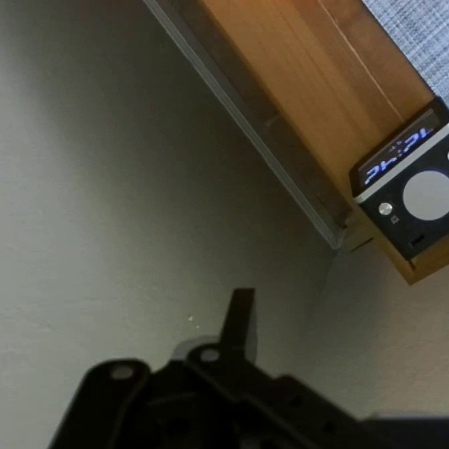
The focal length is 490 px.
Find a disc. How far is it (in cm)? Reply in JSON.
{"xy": [428, 196], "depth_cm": 37.6}
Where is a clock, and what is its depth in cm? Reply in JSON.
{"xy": [421, 230], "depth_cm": 39.0}
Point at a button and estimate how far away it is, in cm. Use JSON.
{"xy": [386, 208], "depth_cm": 38.8}
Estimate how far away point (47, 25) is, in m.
0.620
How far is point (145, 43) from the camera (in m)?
0.792
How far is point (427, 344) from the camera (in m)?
0.529
